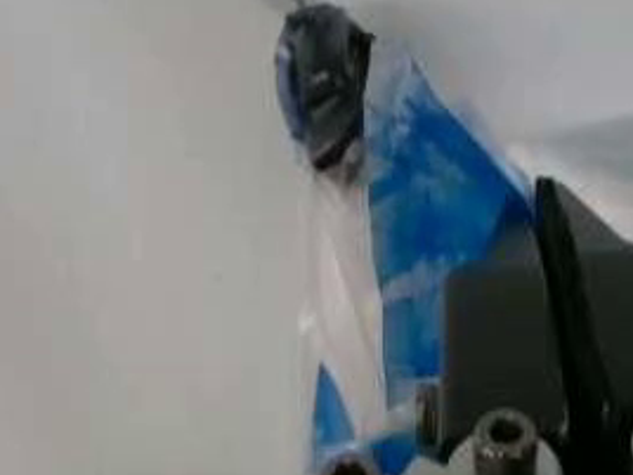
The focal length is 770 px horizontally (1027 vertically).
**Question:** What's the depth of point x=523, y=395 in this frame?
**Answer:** Close to 9.6 centimetres.

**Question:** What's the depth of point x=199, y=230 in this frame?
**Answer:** Close to 45.5 centimetres.

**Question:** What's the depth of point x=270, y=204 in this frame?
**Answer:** Close to 43.0 centimetres.

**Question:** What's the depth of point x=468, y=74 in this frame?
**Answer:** Close to 36.1 centimetres.

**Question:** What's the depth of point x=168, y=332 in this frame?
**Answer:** Close to 48.8 centimetres.

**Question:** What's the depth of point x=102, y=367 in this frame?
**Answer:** Close to 52.2 centimetres.

